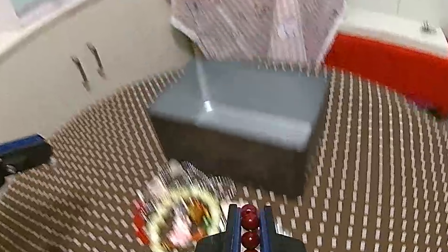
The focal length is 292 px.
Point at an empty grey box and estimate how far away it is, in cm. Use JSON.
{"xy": [245, 121], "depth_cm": 31.6}
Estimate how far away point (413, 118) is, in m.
0.299
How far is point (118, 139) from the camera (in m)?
0.317
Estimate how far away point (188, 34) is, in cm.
108.2
